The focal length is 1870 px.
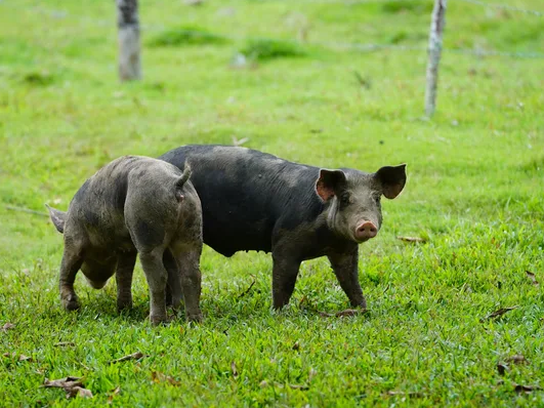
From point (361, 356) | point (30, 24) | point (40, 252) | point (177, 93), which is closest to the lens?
point (361, 356)

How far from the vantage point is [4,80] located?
33.9 metres

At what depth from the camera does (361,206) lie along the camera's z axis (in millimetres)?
12921

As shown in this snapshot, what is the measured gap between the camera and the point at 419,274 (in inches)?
622

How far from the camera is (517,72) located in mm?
31310

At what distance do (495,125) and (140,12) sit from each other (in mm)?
21271

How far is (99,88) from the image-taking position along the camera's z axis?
108 feet

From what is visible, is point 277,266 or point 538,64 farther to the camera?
point 538,64

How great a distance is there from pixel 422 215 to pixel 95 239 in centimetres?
549

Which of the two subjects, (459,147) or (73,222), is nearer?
(73,222)

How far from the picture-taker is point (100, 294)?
645 inches

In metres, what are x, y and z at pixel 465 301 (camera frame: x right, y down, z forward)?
(1.49, 0.75, 14.38)

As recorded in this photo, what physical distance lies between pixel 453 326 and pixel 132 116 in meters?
16.2

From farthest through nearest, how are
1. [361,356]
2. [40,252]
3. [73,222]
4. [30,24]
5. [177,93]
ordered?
[30,24] → [177,93] → [40,252] → [73,222] → [361,356]

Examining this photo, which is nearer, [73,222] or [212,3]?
[73,222]

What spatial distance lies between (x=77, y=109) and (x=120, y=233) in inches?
635

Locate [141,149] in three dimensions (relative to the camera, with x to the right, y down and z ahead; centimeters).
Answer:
(-175, -74, 2509)

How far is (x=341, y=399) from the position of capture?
1078 cm

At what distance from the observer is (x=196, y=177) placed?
47.6 ft

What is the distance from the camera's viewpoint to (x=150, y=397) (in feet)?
36.6

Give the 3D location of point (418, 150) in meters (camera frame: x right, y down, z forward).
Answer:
(1.83, -0.67, 23.32)

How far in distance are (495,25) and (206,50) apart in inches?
229

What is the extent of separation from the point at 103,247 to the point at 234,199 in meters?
1.16
